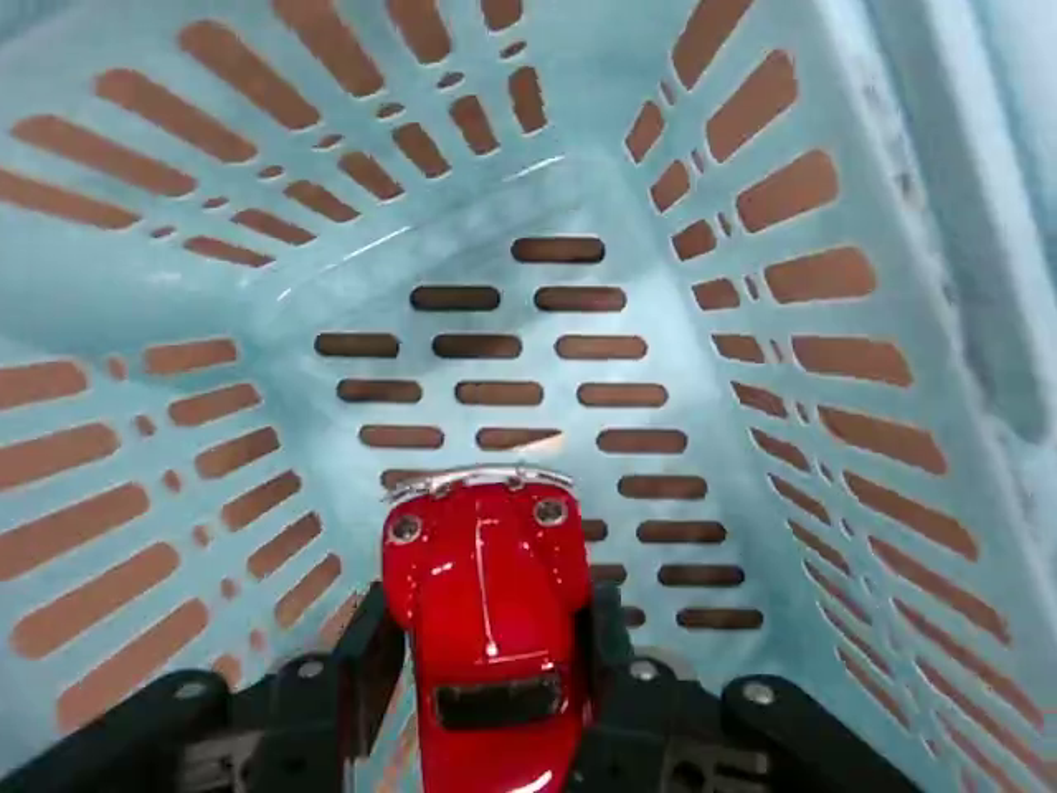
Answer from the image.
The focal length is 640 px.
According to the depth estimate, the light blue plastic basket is 17.3 centimeters from the camera.
